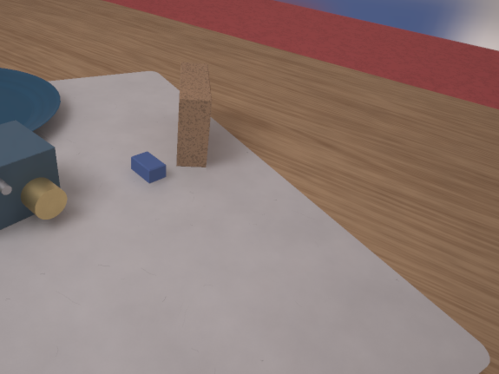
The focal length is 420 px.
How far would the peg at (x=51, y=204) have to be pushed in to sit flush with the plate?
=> Around 2.4 cm
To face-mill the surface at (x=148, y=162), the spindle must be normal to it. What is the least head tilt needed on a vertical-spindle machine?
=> Around 1 degree
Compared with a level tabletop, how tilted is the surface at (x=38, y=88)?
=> Around 23 degrees
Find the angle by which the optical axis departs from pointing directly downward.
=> Around 56 degrees
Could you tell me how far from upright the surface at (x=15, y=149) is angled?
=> Around 90 degrees
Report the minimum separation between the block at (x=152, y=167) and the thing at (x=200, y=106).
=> Around 2.4 cm
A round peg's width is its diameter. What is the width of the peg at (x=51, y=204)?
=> Around 3.1 cm
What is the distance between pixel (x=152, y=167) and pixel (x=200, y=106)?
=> Around 8.6 cm
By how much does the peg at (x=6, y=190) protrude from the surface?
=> Around 1.6 cm
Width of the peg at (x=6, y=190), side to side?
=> Around 0.8 cm
